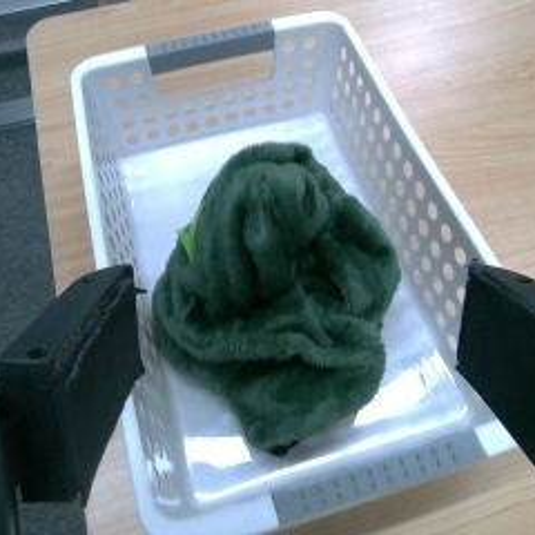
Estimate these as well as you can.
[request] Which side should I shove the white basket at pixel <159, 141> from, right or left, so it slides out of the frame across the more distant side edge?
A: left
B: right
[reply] A
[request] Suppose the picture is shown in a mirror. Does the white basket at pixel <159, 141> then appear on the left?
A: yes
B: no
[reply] B
